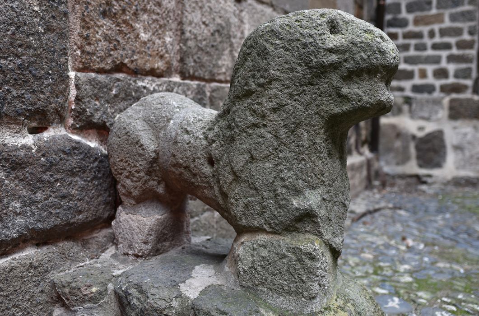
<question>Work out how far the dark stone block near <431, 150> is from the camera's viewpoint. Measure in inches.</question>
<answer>Roughly 171.7 in</answer>
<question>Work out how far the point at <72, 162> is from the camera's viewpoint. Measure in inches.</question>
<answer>Roughly 61.5 in</answer>
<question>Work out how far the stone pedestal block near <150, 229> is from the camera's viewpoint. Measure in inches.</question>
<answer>Roughly 61.6 in</answer>
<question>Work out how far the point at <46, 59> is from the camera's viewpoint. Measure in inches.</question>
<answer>Roughly 59.2 in</answer>
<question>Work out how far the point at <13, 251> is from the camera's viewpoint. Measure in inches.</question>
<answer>Roughly 57.6 in</answer>
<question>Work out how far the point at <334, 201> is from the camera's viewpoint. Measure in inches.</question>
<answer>Roughly 54.8 in</answer>
